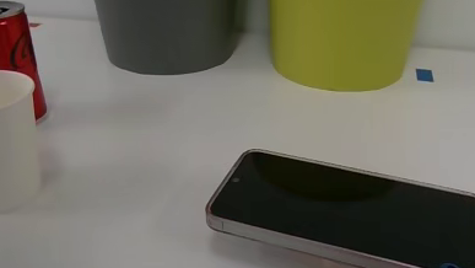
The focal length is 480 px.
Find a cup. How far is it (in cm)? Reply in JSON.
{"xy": [0, 137], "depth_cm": 30.4}
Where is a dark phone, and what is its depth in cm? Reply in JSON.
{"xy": [355, 213], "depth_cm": 28.7}
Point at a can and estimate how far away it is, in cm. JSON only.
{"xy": [3, 52], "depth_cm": 39.6}
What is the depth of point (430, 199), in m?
0.30
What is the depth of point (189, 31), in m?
0.53
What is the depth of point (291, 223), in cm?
27.8
